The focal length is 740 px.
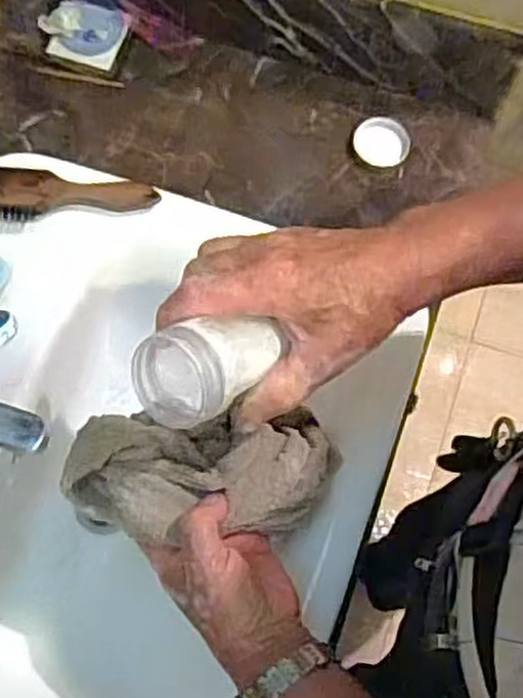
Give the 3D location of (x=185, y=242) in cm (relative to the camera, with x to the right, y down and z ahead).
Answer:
(-7.1, -9.2, 69.3)

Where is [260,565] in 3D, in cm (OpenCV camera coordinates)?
(-0.1, 15.0, 49.3)

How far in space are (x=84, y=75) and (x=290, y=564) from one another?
0.58 meters

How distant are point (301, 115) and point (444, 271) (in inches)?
18.80

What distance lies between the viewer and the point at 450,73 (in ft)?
2.75

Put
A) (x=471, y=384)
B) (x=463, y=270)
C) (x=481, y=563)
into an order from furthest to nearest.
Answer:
(x=471, y=384), (x=463, y=270), (x=481, y=563)

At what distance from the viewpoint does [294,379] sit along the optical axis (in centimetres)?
43.8

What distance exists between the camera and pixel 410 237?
1.443 feet

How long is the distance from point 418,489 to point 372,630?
286 millimetres

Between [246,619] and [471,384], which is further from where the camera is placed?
[471,384]

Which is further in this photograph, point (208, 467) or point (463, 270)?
point (208, 467)

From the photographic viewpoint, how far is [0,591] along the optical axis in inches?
25.17

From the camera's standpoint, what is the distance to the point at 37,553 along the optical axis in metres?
0.68

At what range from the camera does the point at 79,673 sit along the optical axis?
0.61 m

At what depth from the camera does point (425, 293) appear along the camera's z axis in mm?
441

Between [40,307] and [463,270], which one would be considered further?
[40,307]

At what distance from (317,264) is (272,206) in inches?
15.58

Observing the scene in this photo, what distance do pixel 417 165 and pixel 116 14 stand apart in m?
0.36

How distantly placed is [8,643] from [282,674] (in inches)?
11.81

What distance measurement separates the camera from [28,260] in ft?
2.23

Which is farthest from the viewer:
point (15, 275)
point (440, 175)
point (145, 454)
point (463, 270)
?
point (440, 175)

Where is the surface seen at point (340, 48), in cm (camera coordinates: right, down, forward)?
(7.8, -30.4, 84.5)

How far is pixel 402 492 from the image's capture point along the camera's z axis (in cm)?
138.0
